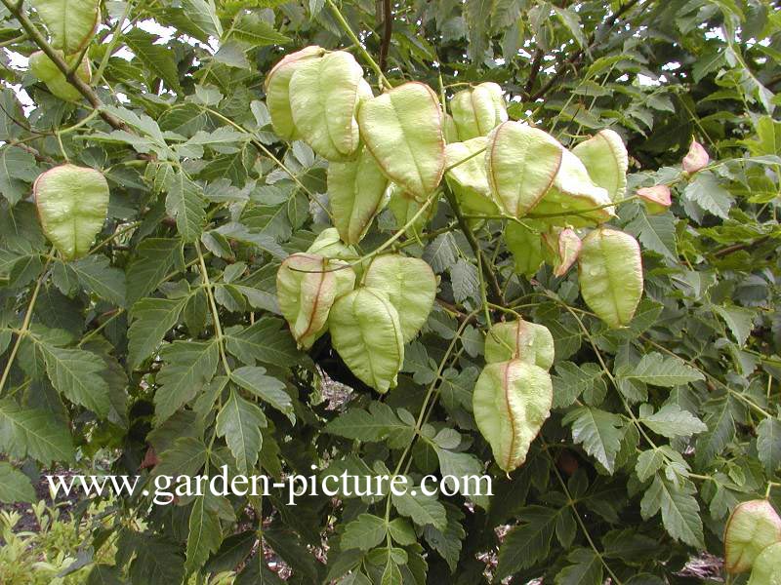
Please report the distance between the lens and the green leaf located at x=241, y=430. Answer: 18.3 inches
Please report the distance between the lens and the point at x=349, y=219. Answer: 17.8 inches
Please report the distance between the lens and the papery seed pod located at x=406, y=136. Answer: 16.3 inches
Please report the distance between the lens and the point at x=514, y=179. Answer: 16.4 inches
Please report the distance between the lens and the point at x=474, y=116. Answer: 19.1 inches
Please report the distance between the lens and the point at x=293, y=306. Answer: 18.8 inches
